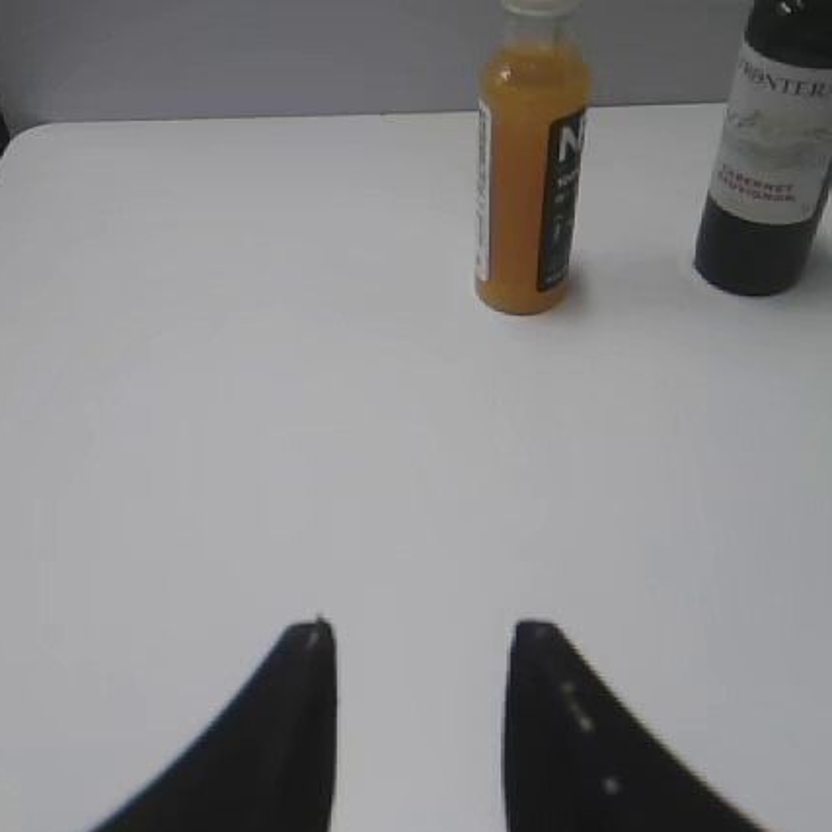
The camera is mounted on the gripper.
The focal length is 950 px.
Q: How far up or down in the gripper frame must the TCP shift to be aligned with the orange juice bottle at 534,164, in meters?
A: Up 0.037 meters.
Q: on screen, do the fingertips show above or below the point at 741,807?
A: Above.
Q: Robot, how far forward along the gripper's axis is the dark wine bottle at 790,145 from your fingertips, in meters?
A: Roughly 0.366 meters.
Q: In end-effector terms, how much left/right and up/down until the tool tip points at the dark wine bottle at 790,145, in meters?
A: Right 0.176 meters / up 0.045 meters.
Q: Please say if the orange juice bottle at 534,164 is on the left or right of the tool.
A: Right.
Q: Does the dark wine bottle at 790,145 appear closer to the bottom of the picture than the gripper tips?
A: No.
